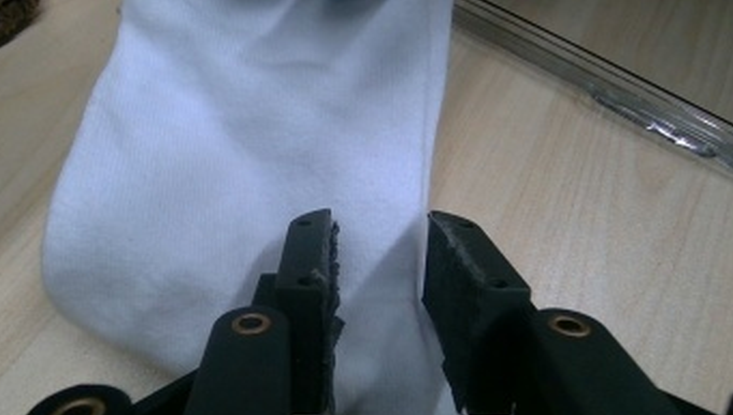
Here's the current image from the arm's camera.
[INFO] nearer to lens (point (299, 22) / point (609, 379)): Point (609, 379)
[INFO] point (153, 185) camera range: 97 millimeters
[INFO] camera range to point (415, 41): 125 millimeters
[INFO] point (200, 16) z distance from camera: 128 millimeters
